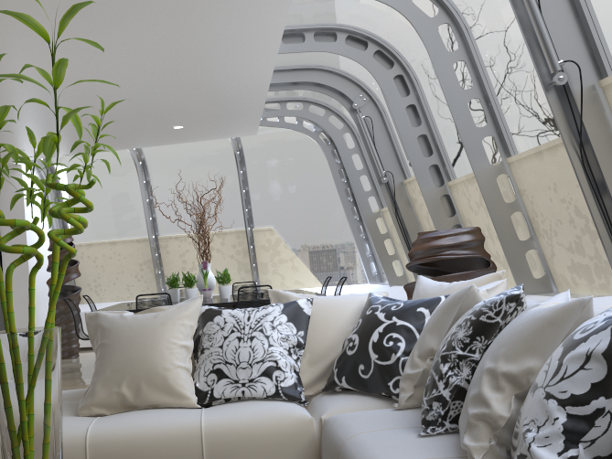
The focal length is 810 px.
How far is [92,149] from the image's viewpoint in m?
2.19

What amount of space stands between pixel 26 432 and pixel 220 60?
5.32 m

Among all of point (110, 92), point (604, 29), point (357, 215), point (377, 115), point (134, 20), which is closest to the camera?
point (604, 29)

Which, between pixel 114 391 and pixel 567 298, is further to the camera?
pixel 114 391

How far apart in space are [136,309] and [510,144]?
12.8 ft

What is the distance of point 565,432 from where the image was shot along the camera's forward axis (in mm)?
1784

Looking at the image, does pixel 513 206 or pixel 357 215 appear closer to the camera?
pixel 513 206

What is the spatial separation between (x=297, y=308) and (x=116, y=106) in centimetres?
538

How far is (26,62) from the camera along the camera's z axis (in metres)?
6.56

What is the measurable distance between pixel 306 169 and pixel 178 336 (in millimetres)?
8819

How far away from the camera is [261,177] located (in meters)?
12.4

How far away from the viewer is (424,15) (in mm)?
6050

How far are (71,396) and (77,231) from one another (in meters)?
2.20

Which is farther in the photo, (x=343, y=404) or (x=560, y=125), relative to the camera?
(x=560, y=125)

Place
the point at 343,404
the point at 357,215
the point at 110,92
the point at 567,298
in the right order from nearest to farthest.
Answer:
the point at 567,298, the point at 343,404, the point at 110,92, the point at 357,215

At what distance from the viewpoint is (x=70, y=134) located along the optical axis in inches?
388

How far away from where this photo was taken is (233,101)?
8.75m

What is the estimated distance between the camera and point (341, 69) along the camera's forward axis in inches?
350

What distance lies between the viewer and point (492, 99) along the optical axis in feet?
19.7

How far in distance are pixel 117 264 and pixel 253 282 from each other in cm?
229

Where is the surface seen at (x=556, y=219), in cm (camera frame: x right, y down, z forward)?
(168, -6, 556)

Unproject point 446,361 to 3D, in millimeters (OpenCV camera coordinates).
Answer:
(461, 434, 2682)

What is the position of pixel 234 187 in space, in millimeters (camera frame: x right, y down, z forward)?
(-1105, -642, 12513)
